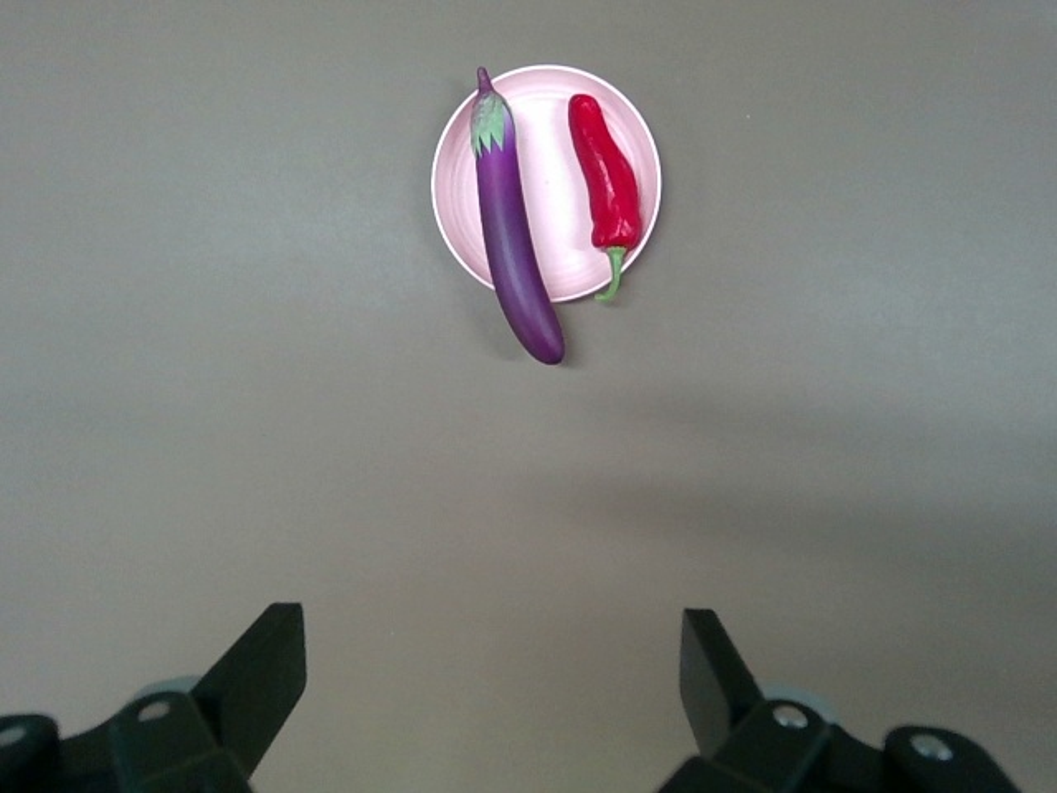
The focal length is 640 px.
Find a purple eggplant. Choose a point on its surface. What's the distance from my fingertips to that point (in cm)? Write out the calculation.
Where the fingertips would meet: pixel (493, 645), depth: about 16.4 cm
Purple eggplant: pixel (522, 296), depth: about 52.6 cm
Forward = object depth - fingertip depth = 52.6 - 16.4 = 36.2 cm
Right of the fingertips: about 0.1 cm
Down from the fingertips: about -15.0 cm
Straight-line distance = sqrt(forward^2 + right^2 + down^2) = sqrt(36.2^2 + 0.1^2 + (-15.0)^2) = 39.2 cm
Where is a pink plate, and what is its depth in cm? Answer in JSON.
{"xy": [573, 268], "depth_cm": 57.5}
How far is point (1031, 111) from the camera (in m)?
0.553
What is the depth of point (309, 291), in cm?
59.3
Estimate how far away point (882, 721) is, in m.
0.631
